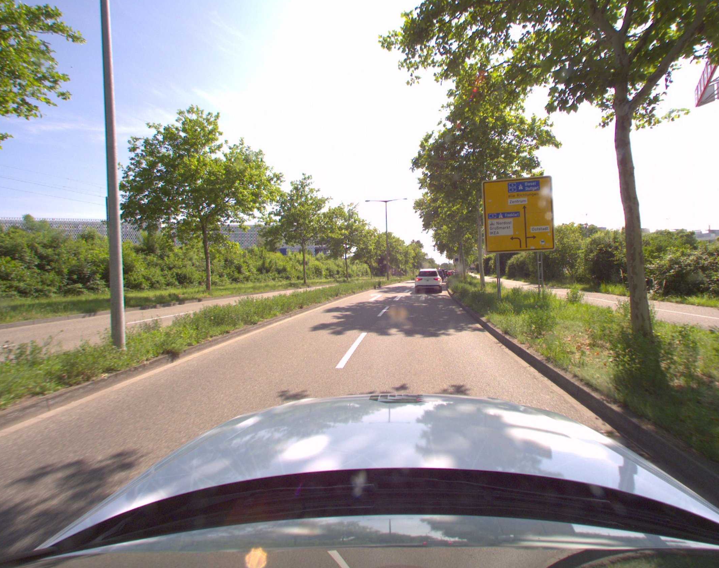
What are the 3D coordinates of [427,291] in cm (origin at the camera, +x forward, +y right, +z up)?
(2389, 515, -55)

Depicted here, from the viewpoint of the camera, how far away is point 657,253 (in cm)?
1440

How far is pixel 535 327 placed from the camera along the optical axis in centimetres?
615

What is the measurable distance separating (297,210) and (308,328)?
88.0 feet

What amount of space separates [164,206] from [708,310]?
2901 centimetres

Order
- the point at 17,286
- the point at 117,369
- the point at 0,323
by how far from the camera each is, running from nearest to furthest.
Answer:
the point at 117,369
the point at 0,323
the point at 17,286

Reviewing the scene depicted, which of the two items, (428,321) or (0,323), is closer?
(428,321)

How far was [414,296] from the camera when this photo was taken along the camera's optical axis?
19.2m

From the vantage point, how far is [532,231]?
42.6 feet

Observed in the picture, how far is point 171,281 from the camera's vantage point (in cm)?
3503

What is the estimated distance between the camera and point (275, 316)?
10412mm

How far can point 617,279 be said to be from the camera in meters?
16.8

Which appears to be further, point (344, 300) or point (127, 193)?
point (127, 193)

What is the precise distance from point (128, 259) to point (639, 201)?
3756cm

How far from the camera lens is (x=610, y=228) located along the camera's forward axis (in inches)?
739

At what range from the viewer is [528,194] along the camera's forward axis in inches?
511

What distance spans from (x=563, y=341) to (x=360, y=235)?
45550mm

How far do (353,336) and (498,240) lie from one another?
28.7ft

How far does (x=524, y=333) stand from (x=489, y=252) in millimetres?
7665

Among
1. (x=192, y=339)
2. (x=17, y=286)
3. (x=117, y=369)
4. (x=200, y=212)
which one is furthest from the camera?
(x=17, y=286)

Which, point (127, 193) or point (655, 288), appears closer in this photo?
point (655, 288)

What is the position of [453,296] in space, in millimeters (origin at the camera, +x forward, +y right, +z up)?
(17210, 5136, -645)

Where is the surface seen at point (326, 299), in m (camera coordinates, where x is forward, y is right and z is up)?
(16.11, -1.53, -0.75)
